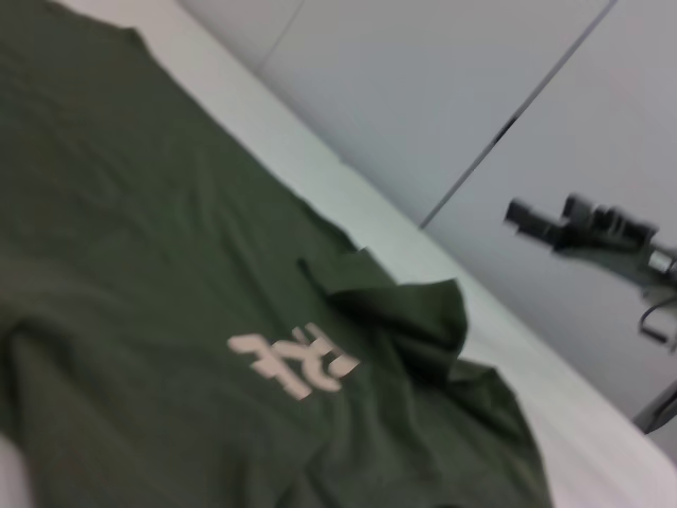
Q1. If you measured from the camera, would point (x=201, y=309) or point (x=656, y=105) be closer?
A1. Point (x=201, y=309).

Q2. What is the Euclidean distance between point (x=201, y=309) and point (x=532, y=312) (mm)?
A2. 621 mm.

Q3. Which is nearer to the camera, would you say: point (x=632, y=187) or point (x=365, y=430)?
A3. Point (x=365, y=430).

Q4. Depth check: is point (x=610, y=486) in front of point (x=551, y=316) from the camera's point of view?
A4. Yes.

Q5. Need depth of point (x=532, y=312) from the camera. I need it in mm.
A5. 892 mm.

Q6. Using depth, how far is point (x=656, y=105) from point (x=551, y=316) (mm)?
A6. 300 mm.

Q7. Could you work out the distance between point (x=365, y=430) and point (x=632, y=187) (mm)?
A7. 603 mm.

